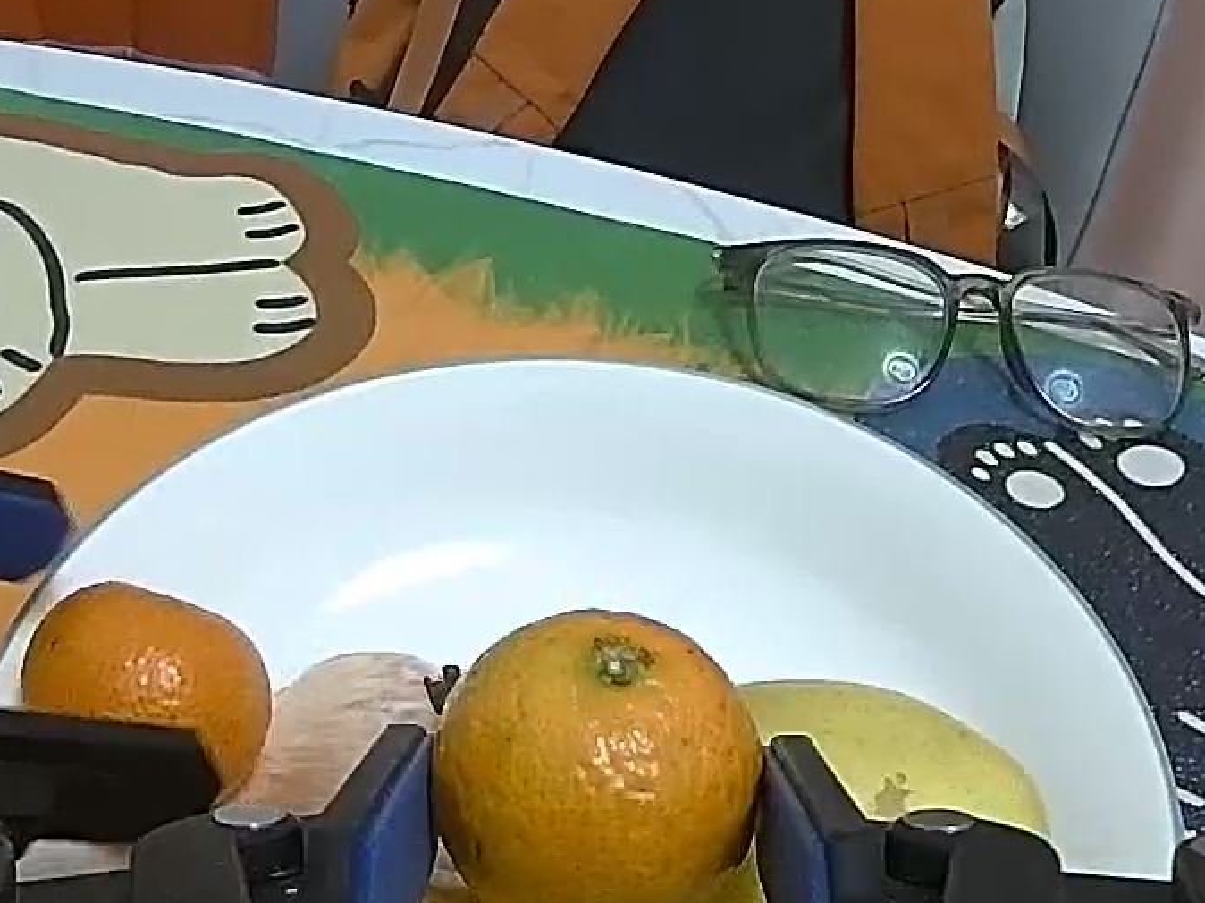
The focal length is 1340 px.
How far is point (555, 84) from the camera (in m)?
0.608
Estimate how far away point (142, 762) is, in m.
0.162
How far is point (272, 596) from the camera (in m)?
0.255
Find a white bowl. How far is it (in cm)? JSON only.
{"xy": [412, 512], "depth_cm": 27.0}
